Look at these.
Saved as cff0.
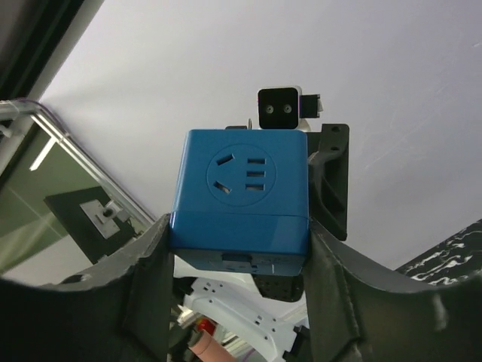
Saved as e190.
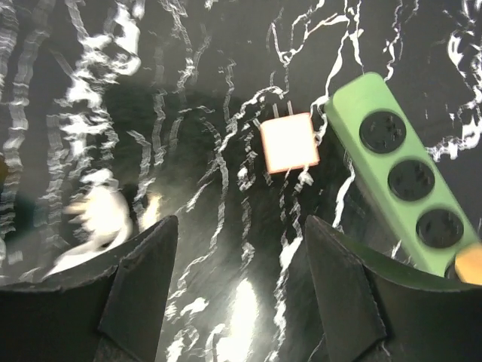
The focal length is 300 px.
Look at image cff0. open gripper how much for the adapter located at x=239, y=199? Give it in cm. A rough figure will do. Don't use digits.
six centimetres
